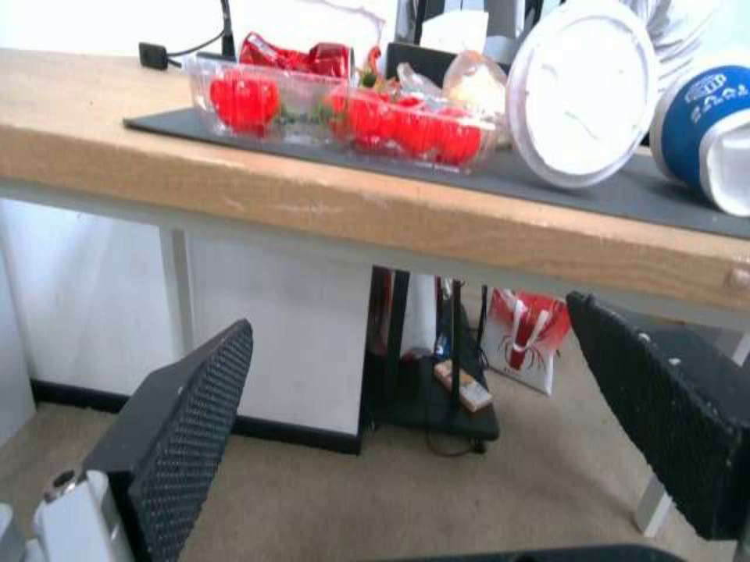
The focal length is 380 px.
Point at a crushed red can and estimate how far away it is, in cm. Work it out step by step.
Location: (329, 59)
Edges: (242, 47), (352, 62)
Apparent span = √((352 − 242)² + (62 − 47)²) = 111 px
Actual span ≈ 11.8 cm
Depth = focal length × actual span ÷ apparent span = 380 × 11.8 ÷ 111 = 40.4 cm
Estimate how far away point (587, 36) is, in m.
0.22
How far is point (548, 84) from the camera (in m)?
0.23
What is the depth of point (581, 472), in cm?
114.6
